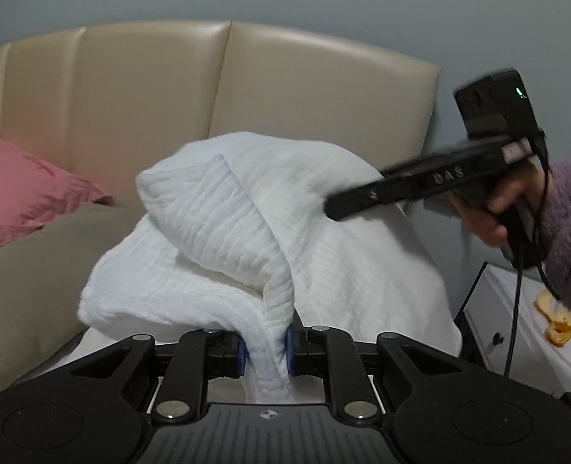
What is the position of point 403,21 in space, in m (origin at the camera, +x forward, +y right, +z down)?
(0.588, 0.281, -0.488)

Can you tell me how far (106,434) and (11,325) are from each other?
40.0cm

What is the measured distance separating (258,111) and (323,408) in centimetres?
67.8

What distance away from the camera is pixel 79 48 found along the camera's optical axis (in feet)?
2.134

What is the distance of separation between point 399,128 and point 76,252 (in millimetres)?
676

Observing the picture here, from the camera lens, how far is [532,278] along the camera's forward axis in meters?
0.728

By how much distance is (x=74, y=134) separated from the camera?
2.440ft

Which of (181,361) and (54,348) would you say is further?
(54,348)

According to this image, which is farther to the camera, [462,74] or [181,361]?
[462,74]

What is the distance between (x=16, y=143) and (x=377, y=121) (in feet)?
3.768

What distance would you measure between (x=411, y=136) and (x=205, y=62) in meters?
0.483

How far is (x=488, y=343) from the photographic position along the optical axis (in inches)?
24.35

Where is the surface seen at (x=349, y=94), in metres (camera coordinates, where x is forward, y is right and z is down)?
(0.620, 0.136, -0.290)

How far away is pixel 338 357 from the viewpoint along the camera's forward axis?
8.5cm

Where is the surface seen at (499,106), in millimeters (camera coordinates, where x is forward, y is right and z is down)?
(188, 163, -95)

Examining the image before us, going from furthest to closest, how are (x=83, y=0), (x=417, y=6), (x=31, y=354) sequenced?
(x=83, y=0) → (x=417, y=6) → (x=31, y=354)

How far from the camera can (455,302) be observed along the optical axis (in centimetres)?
84.5

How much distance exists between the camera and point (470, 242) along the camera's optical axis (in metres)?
0.789

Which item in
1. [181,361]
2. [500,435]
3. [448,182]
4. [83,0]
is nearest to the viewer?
[500,435]

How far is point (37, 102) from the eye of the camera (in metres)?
0.725

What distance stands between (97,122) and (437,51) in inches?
34.67

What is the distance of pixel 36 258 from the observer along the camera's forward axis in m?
0.403

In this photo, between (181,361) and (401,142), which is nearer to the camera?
(181,361)
